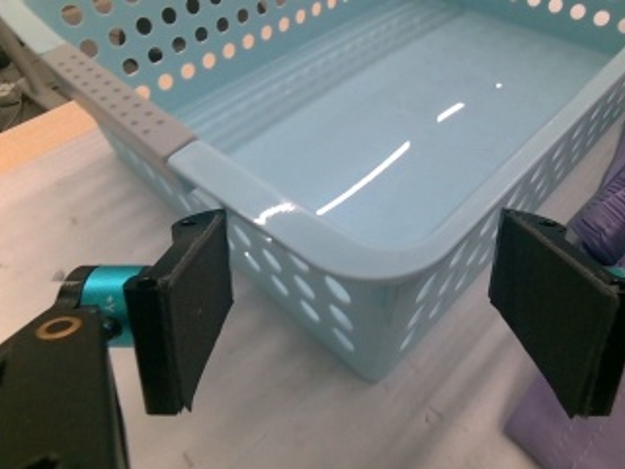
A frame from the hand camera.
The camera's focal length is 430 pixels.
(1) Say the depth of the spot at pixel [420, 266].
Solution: 80 millimeters.
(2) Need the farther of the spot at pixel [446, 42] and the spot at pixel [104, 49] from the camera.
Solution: The more distant is the spot at pixel [446, 42].
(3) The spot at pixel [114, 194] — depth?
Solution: About 218 millimeters.
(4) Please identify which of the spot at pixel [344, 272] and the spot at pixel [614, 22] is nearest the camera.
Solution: It's the spot at pixel [344, 272].
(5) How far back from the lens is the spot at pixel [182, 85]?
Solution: Close to 247 millimeters.
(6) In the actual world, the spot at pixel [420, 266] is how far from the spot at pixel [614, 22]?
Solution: roughly 285 millimeters
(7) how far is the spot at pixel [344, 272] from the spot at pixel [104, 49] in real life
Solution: About 194 millimeters apart.
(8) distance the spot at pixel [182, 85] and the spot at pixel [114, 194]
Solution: Straight line: 77 millimeters.
